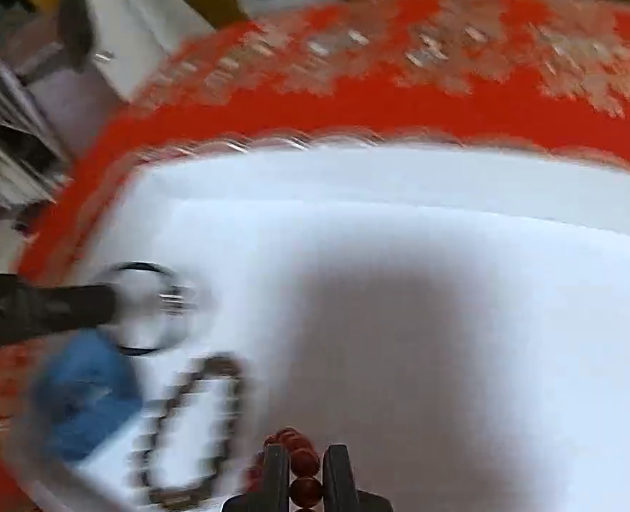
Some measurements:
the surface at (488, 235) observed depth (millimeters) ... 198
estimated depth of the surface at (519, 239) (millimeters) ... 192
the surface at (530, 369) ↔ the surface at (488, 235) distance (millimeters) ... 68
camera-to-surface at (441, 53) distance (millimeters) ... 310
spatial distance the surface at (109, 255) to the surface at (184, 280) (millimeters) ... 60
the surface at (530, 369) camera distance (millimeters) ... 155
viewer distance to the surface at (109, 255) (millimeters) ... 263
